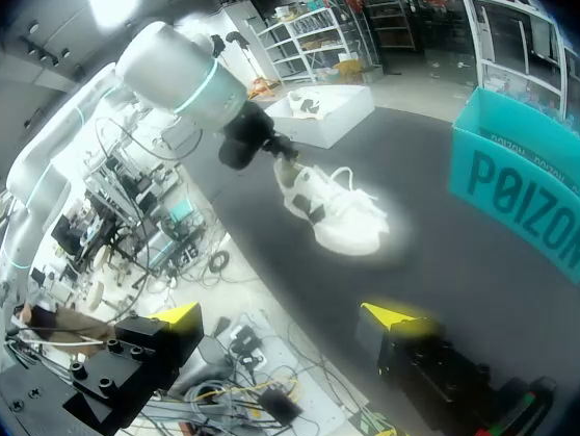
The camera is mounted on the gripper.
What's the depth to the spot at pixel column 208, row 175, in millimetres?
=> The camera is 894 mm from the spot at pixel column 208, row 175.
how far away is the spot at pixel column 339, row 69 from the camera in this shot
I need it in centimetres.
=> 269.9 cm from the camera.
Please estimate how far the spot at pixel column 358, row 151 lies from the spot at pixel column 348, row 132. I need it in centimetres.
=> Somewhere around 12.1 cm.
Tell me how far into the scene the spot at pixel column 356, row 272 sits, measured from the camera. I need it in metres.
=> Approximately 0.369 m.
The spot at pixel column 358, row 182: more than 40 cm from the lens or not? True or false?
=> True
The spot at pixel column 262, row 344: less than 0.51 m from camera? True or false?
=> False
